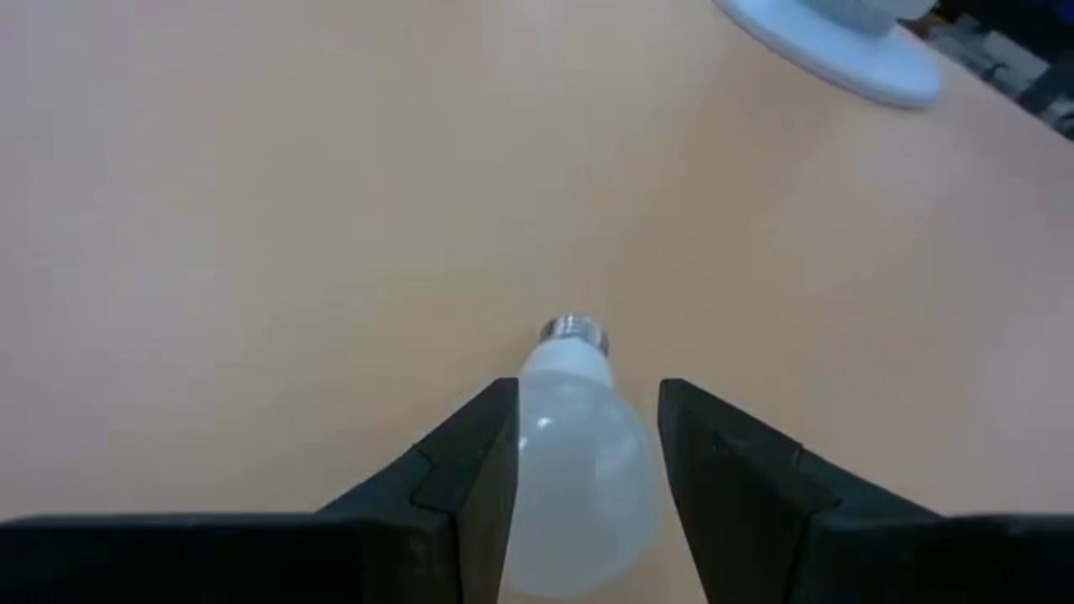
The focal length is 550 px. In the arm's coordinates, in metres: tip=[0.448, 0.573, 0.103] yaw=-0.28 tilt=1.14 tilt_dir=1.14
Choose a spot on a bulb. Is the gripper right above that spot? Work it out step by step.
Bulb: pixel (583, 525)
Where the gripper would land: (535, 483)
Error right in the picture ≈ 0.014 m
Error up in the picture ≈ -0.006 m
Picture right, in the arm's axes = (cos(yaw), sin(yaw)) = (cos(-0.28), sin(-0.28)) = (0.961, -0.276)
Picture up, in the arm's axes = (-sin(yaw), cos(yaw)) = (0.276, 0.961)
Move = error right × picture right + error up × picture up = 0.014 × (0.961, -0.276) + (-0.006) × (0.276, 0.961) = (0.012, -0.010) m
New position = tip + move = (0.448, 0.573) + (0.012, -0.010) = (0.460, 0.563) m
Distance to move = √(0.012² + (-0.010)²) = 0.016 m
Lined up (within 0.02 m)? 0.016 < 0.02, so yes
